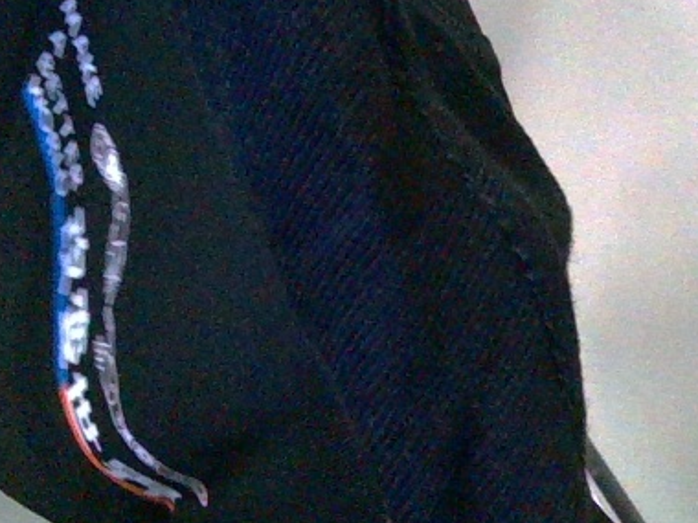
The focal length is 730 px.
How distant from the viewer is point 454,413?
0.065 meters

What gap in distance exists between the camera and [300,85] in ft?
0.214

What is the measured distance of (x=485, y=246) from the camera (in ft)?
0.222

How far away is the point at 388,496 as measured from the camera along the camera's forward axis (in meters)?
0.066

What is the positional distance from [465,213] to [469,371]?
0.015 metres

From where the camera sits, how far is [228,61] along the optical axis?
0.222 feet

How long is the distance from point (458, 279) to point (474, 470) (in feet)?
0.056

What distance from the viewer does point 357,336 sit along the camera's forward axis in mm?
66

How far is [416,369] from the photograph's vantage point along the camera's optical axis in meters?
0.065

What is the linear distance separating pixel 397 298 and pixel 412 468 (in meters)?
0.015

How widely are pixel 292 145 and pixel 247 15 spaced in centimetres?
1.3

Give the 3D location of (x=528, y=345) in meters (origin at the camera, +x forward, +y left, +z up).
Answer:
(0.067, -0.017, -0.008)

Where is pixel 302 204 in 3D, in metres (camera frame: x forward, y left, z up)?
(0.067, 0.004, 0.005)

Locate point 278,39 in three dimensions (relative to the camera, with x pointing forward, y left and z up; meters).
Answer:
(0.066, 0.006, 0.020)

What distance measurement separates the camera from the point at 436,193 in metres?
0.068

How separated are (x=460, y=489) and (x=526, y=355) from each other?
1.3 centimetres

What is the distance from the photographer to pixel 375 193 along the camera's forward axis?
0.065 metres
